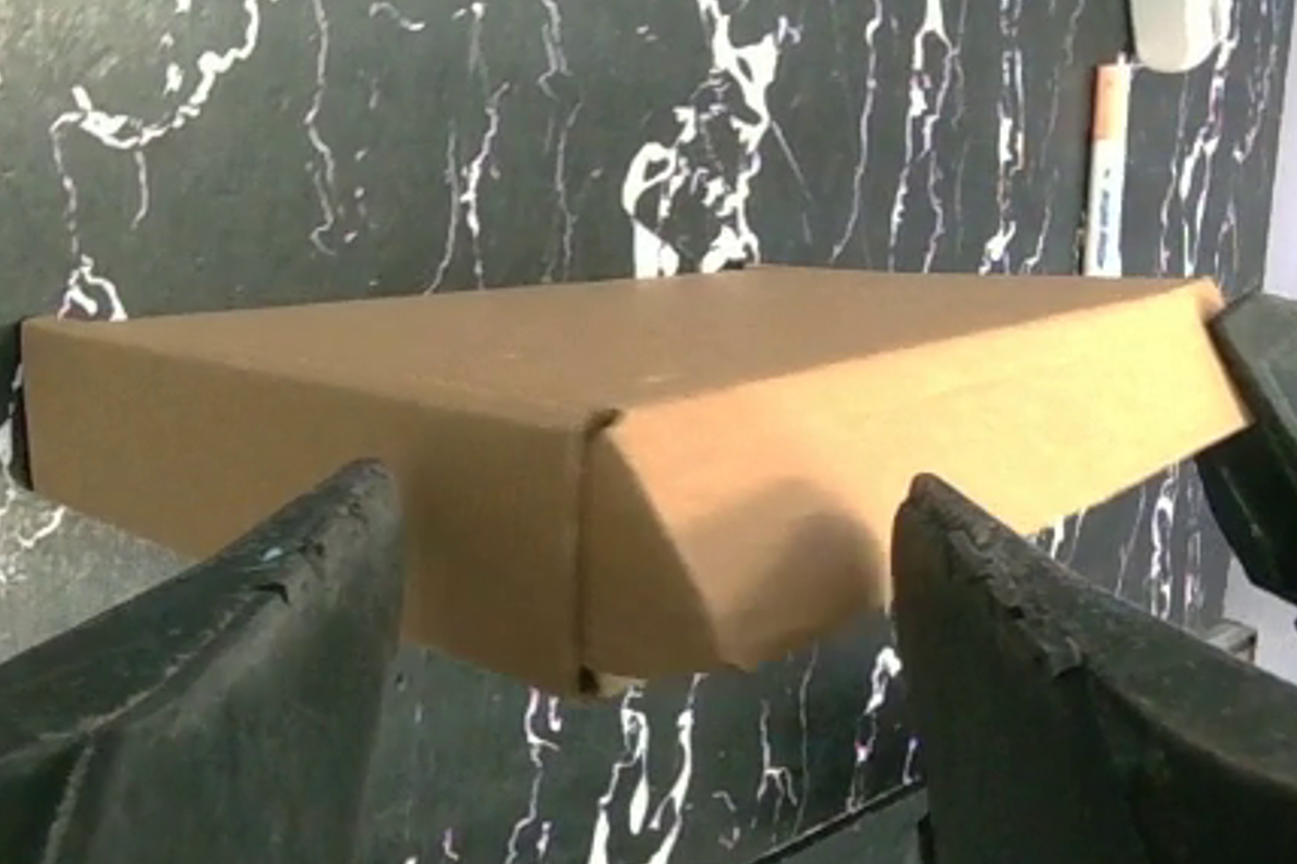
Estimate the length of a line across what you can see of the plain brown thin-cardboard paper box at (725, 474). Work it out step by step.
True size ≈ 20.0 cm
Edges: (108, 519), (1214, 440)
Apparent size = √((1214 − 108)² + (519 − 440)²) = 1109 px
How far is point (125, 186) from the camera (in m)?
0.23
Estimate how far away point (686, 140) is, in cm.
34.6
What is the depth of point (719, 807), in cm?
39.4
